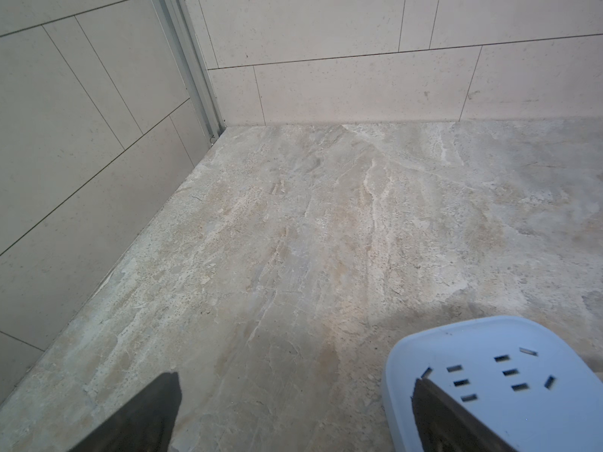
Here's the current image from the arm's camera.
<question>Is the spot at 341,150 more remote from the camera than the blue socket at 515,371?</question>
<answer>yes</answer>
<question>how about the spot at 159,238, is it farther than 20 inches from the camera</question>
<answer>no</answer>
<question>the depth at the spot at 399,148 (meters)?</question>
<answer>About 0.328 meters.</answer>
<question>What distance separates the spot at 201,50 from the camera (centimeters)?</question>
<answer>I'd estimate 40.7 centimeters.</answer>
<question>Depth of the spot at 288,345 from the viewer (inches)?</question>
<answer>Roughly 7.0 inches from the viewpoint.</answer>
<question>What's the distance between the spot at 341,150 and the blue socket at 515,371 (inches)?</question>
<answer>About 10.8 inches apart.</answer>
